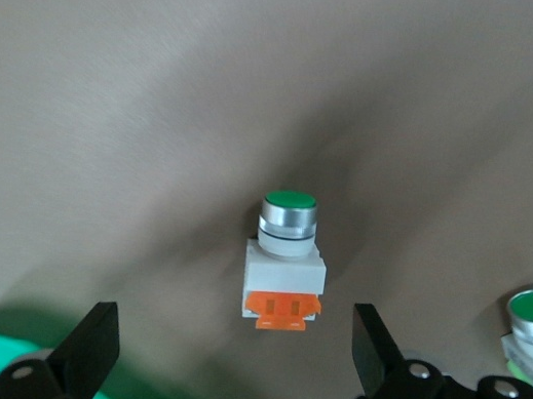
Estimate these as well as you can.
How far ahead along the tool axis is the green button seen at (292, 199) from the TCP?

Roughly 1.2 inches.

How far must the end effector travel sideways and vertically to aim directly at the green button seen at (292, 199)?

The move is 1.0 inches to the right and 1.6 inches up.

